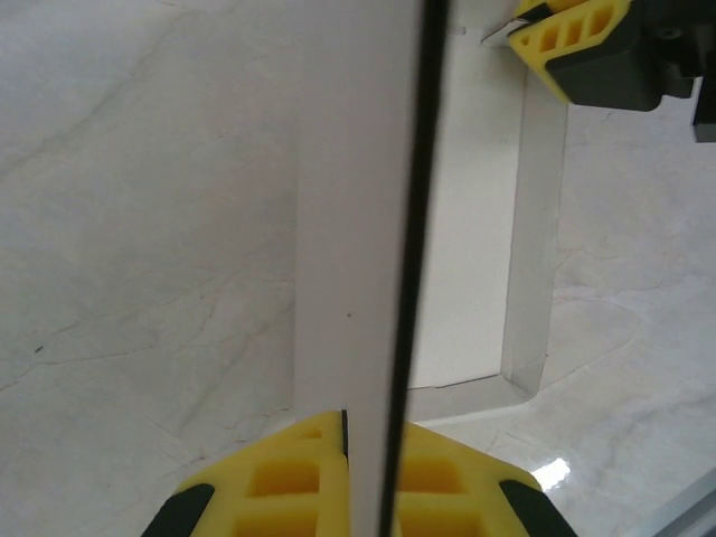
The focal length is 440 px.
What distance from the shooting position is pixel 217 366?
0.250m

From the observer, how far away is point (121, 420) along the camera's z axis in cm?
23.5

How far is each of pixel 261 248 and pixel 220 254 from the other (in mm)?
24

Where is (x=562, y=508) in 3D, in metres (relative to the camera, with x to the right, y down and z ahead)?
(0.124, 0.141, 0.256)

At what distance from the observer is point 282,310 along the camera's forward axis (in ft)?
0.868

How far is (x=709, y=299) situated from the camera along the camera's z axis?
0.313 meters

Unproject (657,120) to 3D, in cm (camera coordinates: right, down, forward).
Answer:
(24.9, -12.2, 35.4)

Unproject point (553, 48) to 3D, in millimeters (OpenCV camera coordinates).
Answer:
(86, -94, 185)

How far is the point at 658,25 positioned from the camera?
0.145 metres

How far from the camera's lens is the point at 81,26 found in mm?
299

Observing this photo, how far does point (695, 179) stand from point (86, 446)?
456mm

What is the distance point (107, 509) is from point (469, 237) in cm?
23.4

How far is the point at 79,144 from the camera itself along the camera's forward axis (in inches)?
10.82

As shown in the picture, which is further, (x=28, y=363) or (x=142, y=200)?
(x=142, y=200)

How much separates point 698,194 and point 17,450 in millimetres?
481

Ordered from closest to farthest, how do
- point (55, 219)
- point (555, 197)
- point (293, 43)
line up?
point (555, 197) < point (55, 219) < point (293, 43)

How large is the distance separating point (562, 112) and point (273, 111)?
18.3cm

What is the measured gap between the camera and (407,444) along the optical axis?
0.244ft

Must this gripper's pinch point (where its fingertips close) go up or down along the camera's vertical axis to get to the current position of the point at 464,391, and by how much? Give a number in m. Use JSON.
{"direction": "down", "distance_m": 0.036}

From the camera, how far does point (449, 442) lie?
0.075 meters

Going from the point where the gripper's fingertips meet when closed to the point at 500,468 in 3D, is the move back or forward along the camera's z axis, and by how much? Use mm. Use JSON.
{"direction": "back", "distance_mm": 26}

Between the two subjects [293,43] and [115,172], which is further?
[293,43]

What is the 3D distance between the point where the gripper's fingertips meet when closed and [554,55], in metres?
0.170

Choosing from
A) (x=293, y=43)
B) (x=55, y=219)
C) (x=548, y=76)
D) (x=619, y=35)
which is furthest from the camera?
(x=293, y=43)

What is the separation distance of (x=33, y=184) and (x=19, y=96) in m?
0.063

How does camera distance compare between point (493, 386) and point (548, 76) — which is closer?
point (548, 76)

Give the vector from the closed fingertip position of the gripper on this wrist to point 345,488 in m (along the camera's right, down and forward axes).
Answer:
(-0.002, -0.004, -0.030)
